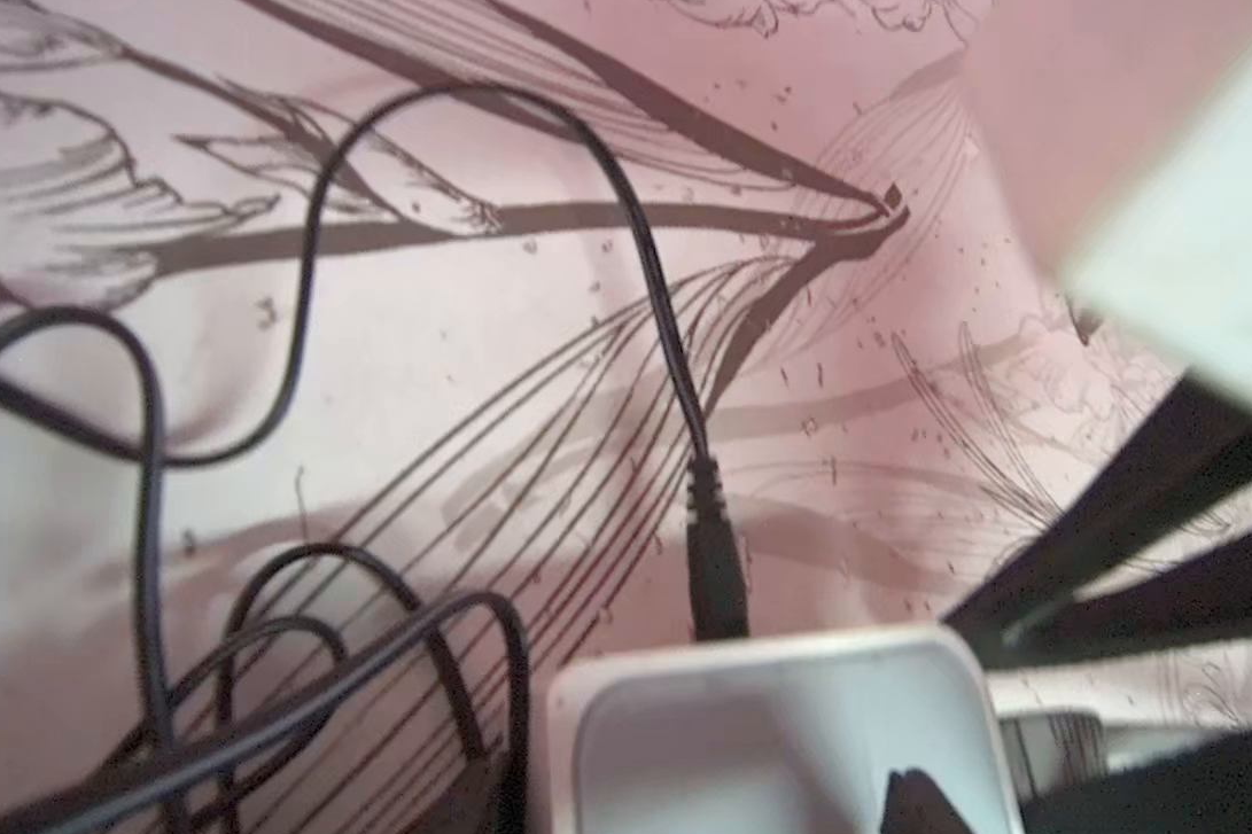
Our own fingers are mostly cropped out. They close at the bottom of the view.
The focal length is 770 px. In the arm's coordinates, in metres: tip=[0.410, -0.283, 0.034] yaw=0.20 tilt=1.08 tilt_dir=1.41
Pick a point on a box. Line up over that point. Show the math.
Box: pixel (689, 738)
Going straight down, the gripper lands at: (692, 821)
Offset right in the image ≈ -0.002 m
Offset up in the image ≈ 0.009 m
Image right, in the arm's axes = (cos(yaw), sin(yaw)) = (cos(0.20), sin(0.20)) = (0.980, 0.199)
Image up, in the arm's axes = (-sin(yaw), cos(yaw)) = (-0.199, 0.980)
Move = offset right × image right + offset up × image up = -0.002 × (0.980, 0.199) + 0.009 × (-0.199, 0.980) = (-0.004, 0.008) m
Target = tip + move = (0.410, -0.283) + (-0.004, 0.008) = (0.406, -0.275) m
Distance to move = √((-0.004)² + 0.008²) = 0.009 m
Lined up to begin with (within 0.02 m)? 0.009 < 0.02, so yes
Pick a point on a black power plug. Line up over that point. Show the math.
Black power plug: pixel (715, 571)
Going straight down, the gripper lands at: (692, 821)
Offset right in the image ≈ 0.014 m
Offset up in the image ≈ 0.035 m
Image right, in the arm's axes = (cos(yaw), sin(yaw)) = (cos(0.20), sin(0.20)) = (0.980, 0.199)
Image up, in the arm's axes = (-sin(yaw), cos(yaw)) = (-0.199, 0.980)
Move = offset right × image right + offset up × image up = 0.014 × (0.980, 0.199) + 0.035 × (-0.199, 0.980) = (0.007, 0.037) m
Target = tip + move = (0.410, -0.283) + (0.007, 0.037) = (0.417, -0.246) m
Distance to move = √(0.007² + 0.037²) = 0.038 m
Lined up to begin with (within 0.02 m)? 0.038 ≥ 0.02, so no
